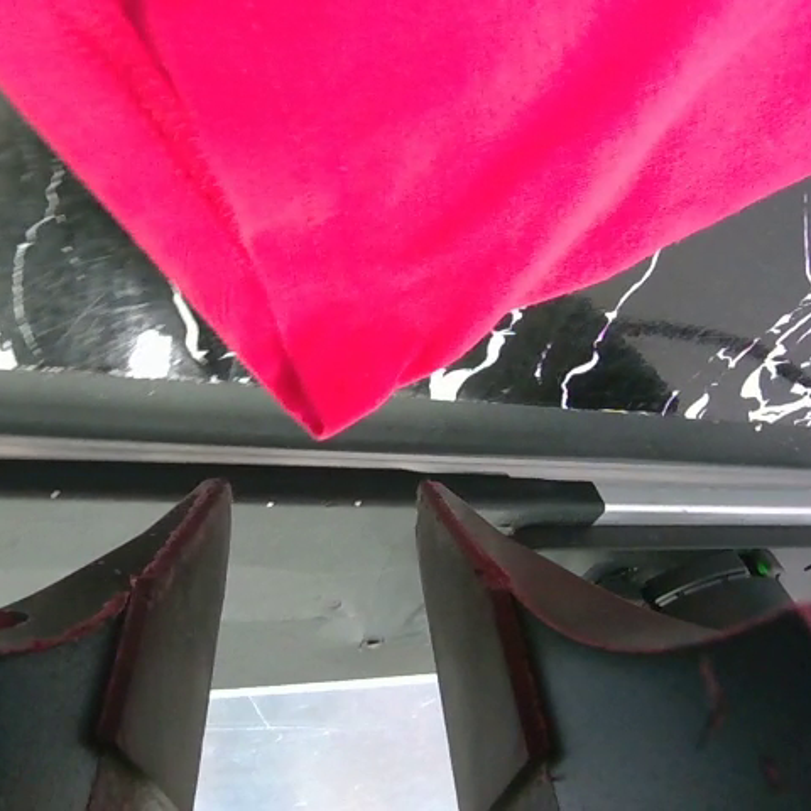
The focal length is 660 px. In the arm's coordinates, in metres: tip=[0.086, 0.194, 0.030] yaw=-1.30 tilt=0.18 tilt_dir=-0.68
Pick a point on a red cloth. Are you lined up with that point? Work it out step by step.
Red cloth: pixel (360, 178)
Going straight down, the gripper lands at: (306, 425)
Offset right in the image ≈ 0.011 m
Offset up in the image ≈ 0.065 m
Image right, in the arm's axes = (cos(yaw), sin(yaw)) = (cos(-1.30), sin(-1.30)) = (0.267, -0.964)
Image up, in the arm's axes = (-sin(yaw), cos(yaw)) = (0.964, 0.267)
Move = offset right × image right + offset up × image up = 0.011 × (0.267, -0.964) + 0.065 × (0.964, 0.267) = (0.066, 0.007) m
Target = tip + move = (0.086, 0.194) + (0.066, 0.007) = (0.152, 0.201) m
Length of the move = √(0.066² + 0.007²) = 0.066 m
Lined up (within 0.02 m)? 0.066 ≥ 0.02, so no
